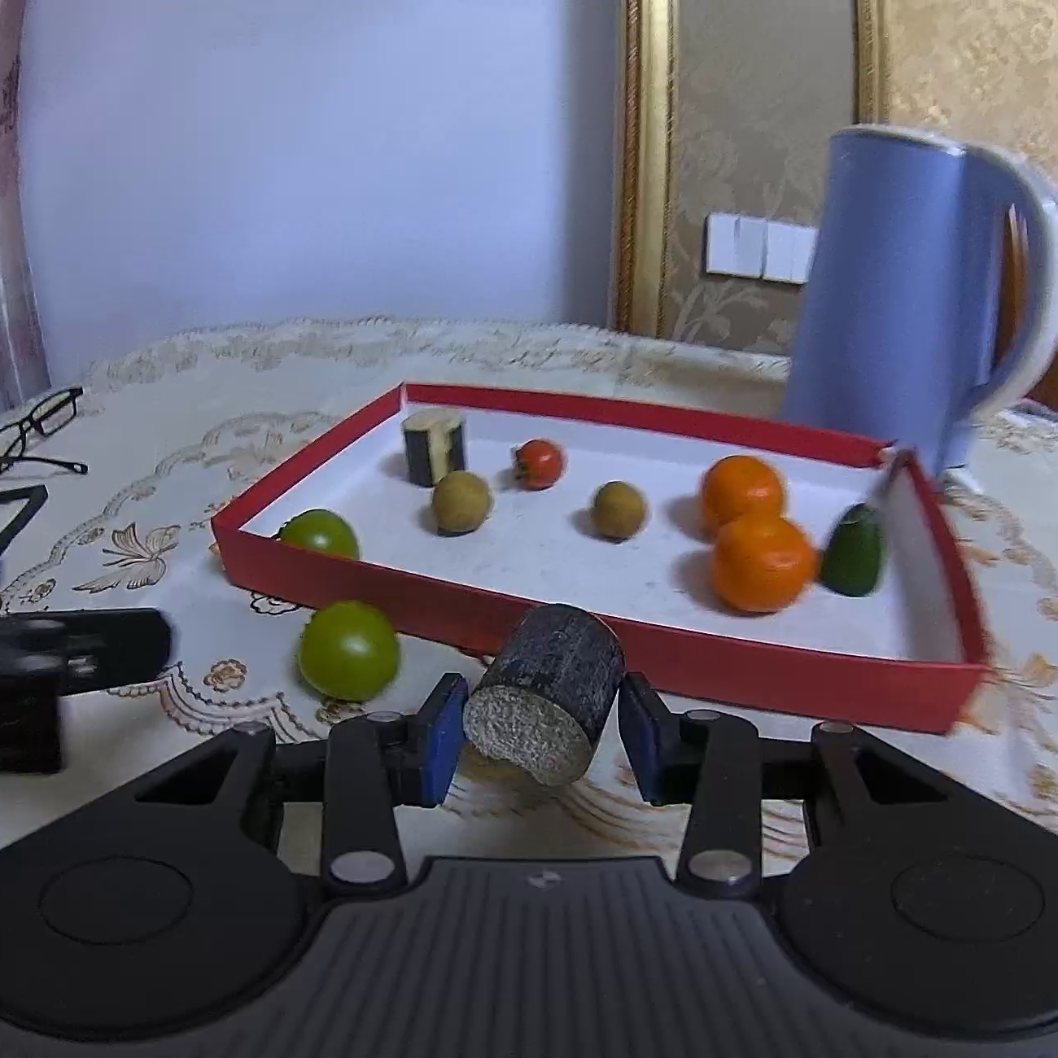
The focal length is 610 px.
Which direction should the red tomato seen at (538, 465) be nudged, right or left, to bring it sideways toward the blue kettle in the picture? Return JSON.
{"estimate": "right"}

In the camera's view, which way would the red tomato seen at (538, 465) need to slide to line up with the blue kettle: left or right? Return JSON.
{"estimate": "right"}

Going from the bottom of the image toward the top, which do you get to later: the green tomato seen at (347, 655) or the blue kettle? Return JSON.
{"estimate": "the blue kettle"}

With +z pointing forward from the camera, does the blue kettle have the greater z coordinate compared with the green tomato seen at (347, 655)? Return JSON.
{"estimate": "yes"}

